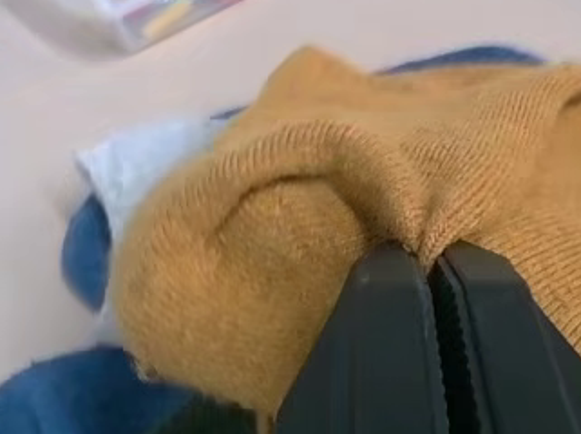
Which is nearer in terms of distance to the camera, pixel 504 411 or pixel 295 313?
pixel 504 411

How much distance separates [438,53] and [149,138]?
0.119 meters

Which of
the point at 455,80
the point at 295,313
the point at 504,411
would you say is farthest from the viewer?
the point at 455,80

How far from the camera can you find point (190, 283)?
11.1 cm

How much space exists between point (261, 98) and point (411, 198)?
100 mm

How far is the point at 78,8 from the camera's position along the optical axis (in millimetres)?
352

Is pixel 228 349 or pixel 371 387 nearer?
pixel 371 387

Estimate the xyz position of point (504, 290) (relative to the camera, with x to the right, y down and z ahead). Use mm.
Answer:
(24, 8, 78)

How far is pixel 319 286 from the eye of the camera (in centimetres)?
10.5

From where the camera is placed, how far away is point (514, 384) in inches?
2.54

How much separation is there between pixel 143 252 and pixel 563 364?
6.7cm

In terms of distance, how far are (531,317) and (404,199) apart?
0.030 meters

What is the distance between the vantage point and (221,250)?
11.3 cm

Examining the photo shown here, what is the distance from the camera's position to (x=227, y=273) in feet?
0.365

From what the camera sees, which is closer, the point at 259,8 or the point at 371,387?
the point at 371,387

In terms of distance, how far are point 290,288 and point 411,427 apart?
0.160 feet

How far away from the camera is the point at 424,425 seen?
0.060 metres

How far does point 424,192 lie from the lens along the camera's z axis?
0.101 meters

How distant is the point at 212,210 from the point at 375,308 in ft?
0.144

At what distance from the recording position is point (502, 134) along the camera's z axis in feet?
0.366

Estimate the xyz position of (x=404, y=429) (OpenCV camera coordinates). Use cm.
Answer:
(1.0, 1.8, 6.0)

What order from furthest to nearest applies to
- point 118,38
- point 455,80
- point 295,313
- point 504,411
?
point 118,38 > point 455,80 > point 295,313 > point 504,411

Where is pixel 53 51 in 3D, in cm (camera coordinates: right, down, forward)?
(-11.1, -7.8, 34.4)
